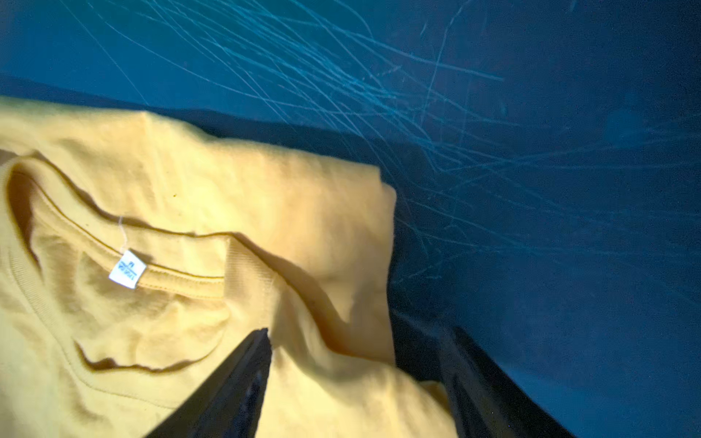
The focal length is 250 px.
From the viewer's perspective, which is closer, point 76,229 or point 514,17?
point 514,17

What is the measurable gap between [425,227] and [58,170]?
7.28 inches

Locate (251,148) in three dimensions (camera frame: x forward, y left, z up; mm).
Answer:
(99, 39, 24)

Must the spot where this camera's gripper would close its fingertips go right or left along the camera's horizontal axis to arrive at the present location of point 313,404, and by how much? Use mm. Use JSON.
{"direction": "left", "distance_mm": 20}

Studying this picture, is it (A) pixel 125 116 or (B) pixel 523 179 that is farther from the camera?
(A) pixel 125 116

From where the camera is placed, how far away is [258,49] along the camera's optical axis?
0.11 m

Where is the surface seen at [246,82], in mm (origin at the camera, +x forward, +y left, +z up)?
(110, 46, 54)

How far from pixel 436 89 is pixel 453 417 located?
0.12 m

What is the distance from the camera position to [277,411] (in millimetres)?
109

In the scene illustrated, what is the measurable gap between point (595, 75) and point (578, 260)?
6.1 cm

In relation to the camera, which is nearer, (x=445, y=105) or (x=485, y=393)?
(x=485, y=393)

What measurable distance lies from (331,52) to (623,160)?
112mm

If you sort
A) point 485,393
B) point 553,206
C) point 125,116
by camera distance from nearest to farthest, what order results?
point 485,393
point 553,206
point 125,116

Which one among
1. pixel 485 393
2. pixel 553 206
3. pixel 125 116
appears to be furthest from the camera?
pixel 125 116

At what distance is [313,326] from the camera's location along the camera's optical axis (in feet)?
0.33

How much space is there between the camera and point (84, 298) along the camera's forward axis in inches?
5.25

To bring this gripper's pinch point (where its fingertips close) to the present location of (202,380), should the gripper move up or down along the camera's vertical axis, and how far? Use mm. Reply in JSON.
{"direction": "down", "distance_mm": 29}

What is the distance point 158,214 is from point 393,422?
0.440ft

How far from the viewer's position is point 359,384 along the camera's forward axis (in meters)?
0.10

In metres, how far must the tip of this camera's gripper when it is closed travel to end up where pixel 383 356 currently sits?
0.01

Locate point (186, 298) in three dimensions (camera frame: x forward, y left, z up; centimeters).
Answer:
(12.1, 8.0, -3.9)

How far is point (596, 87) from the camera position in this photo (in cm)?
8.3

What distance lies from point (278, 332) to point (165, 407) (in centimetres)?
9.9

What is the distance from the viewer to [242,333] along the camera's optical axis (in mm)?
106

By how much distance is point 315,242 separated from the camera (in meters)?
0.10

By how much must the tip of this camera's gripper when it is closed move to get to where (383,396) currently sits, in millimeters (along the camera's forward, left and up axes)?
(1, -8, -16)

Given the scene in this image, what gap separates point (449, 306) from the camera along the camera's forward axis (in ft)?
0.34
